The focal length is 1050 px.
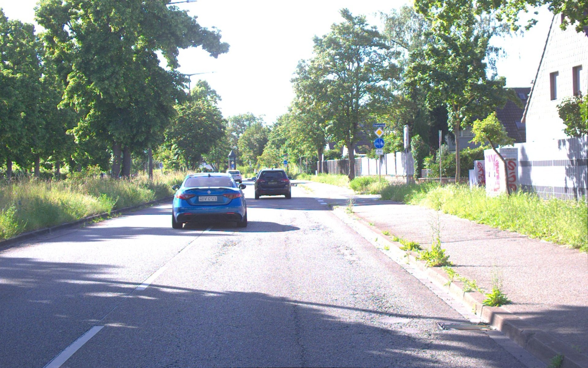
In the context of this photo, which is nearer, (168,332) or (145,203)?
(168,332)

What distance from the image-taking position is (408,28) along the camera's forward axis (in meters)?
78.4

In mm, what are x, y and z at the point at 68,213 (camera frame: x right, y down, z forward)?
(-5690, 835, 26687)

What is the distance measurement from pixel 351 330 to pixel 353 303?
1.98 metres

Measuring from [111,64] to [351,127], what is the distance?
24231 mm

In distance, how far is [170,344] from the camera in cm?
913

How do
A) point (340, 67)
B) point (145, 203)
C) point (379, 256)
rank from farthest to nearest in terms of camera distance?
point (340, 67) > point (145, 203) > point (379, 256)

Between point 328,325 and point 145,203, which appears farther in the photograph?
point 145,203

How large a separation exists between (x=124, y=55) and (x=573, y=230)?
33622mm

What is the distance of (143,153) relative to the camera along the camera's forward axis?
5052 centimetres

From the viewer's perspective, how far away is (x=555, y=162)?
3283 centimetres

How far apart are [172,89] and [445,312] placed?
130 feet

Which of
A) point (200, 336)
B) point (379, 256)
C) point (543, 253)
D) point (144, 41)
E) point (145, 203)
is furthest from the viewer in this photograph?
point (144, 41)

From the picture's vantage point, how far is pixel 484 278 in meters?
13.0

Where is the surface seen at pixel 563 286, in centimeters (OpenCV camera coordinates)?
(304, 118, 1174)

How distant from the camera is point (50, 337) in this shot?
31.6ft

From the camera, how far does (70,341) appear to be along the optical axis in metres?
9.31

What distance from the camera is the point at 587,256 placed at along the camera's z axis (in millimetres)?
15100

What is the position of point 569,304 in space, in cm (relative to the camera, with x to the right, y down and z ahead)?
(277, 123, 1046)

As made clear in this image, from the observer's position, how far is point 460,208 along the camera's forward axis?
27.4 meters

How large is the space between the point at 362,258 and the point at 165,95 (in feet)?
109

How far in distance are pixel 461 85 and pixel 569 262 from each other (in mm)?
17017

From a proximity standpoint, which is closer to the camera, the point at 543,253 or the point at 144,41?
the point at 543,253
